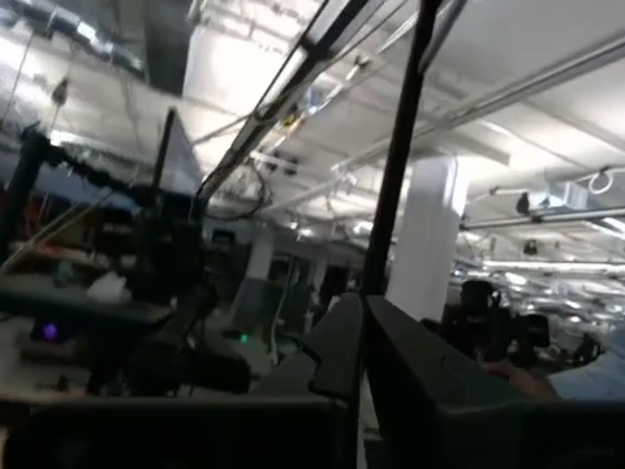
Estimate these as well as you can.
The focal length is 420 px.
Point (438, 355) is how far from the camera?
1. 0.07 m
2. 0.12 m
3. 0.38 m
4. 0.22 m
1
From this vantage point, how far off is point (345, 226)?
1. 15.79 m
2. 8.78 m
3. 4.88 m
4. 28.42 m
3
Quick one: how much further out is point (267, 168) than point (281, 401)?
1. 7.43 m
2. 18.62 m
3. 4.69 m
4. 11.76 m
3
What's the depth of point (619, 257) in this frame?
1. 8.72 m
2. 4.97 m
2
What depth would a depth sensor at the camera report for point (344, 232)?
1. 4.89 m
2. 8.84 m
1
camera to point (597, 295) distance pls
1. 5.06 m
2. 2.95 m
1
